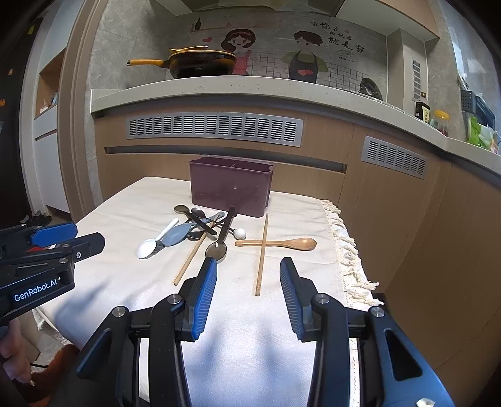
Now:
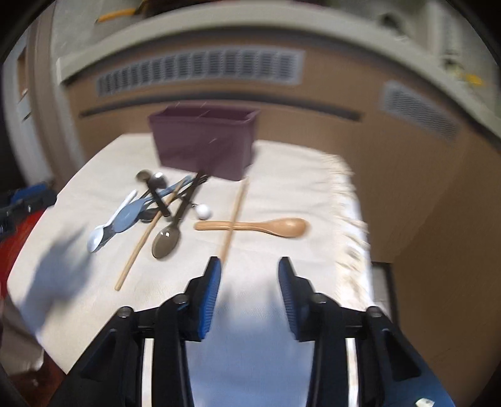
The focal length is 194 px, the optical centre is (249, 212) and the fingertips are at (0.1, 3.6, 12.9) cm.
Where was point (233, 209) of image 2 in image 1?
[263, 233]
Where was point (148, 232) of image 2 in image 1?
[198, 246]
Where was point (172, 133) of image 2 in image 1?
[208, 176]
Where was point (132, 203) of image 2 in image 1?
[177, 226]
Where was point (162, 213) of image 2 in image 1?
[209, 233]
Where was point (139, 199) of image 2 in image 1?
[183, 224]
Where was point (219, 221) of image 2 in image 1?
[254, 240]
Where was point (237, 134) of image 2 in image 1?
[262, 181]
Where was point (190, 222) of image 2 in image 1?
[230, 241]
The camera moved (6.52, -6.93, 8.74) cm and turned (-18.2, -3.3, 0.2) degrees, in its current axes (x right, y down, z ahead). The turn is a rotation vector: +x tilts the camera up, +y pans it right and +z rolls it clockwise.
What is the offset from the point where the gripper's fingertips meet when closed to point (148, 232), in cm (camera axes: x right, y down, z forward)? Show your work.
In image 1: (198, 246)
Lens distortion: too large to triangulate
Depth ≈ 22.9 cm
Right of the camera ≈ -13.3 cm
Down from the camera ≈ 2.7 cm
From the fingertips = (right, down, depth) - fingertips = (-13.3, 2.7, 22.9) - (0.1, 3.6, 12.9) = (-13.4, -0.9, 10.0) cm
If I closed now, would that point be between the fingertips? no
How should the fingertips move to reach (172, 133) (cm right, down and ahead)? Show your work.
In image 1: (208, 176)
Lens distortion: too large to triangulate
Depth ≈ 28.1 cm
Right of the camera ≈ -12.7 cm
Down from the camera ≈ -13.0 cm
From the fingertips = (right, down, depth) - fingertips = (-12.7, -13.0, 28.1) - (0.1, 3.6, 12.9) = (-12.8, -16.6, 15.2) cm
If I closed now, would that point be between the fingertips? no
